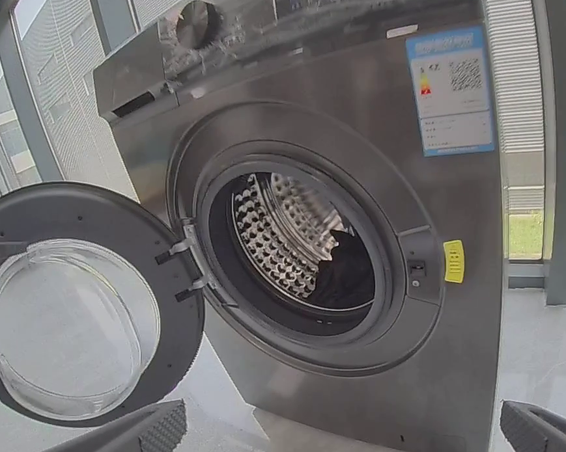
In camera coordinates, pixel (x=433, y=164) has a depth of 300 mm.
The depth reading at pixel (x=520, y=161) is 757 mm.
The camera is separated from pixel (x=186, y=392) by 940 mm.
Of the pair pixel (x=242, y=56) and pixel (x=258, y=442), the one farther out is pixel (x=258, y=442).
